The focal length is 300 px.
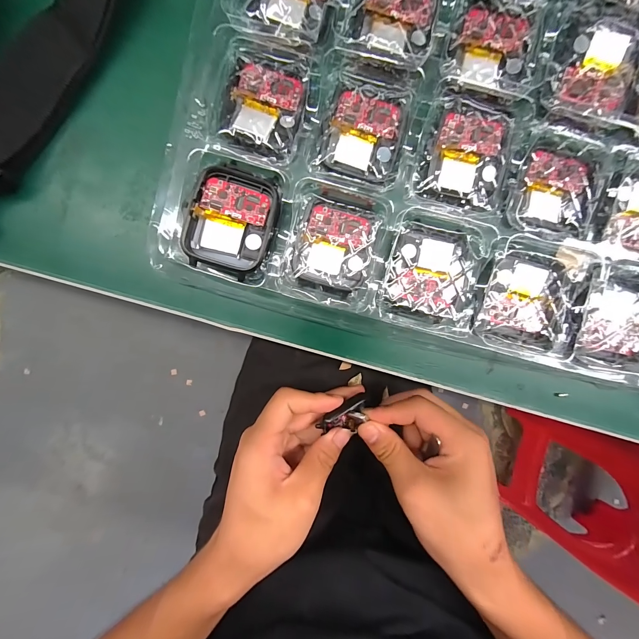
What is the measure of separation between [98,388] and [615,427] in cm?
100.5

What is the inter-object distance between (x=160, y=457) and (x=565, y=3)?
1.036 m

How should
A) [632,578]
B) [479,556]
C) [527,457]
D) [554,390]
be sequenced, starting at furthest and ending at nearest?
1. [527,457]
2. [632,578]
3. [479,556]
4. [554,390]

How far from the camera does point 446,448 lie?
20.1 cm

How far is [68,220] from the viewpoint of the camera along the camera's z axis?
0.519 feet

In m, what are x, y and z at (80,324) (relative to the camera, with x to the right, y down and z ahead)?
(-0.676, 0.014, 0.846)

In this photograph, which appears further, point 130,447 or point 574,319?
point 130,447

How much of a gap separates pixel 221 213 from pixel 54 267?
10.0 cm

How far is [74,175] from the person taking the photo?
6.15 inches

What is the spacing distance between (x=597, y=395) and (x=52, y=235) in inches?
12.19

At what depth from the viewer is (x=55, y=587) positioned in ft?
2.757

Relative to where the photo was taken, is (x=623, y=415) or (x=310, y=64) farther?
(x=623, y=415)

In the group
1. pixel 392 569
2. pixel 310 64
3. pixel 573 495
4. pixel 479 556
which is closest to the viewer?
pixel 310 64

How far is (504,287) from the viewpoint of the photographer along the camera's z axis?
150 mm

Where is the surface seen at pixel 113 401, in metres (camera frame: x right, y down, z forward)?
(-0.567, 0.226, 0.823)

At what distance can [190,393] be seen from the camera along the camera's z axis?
85.1 centimetres

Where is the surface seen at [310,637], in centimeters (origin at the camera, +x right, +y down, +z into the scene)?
(-0.7, 24.8, 23.3)

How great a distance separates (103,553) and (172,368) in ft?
1.697

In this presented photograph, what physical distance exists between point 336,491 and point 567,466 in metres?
1.002

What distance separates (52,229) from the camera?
158 mm

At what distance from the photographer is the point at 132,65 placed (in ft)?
0.499

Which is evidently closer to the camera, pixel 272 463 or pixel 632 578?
pixel 272 463

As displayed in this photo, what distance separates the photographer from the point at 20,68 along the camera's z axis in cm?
15.4
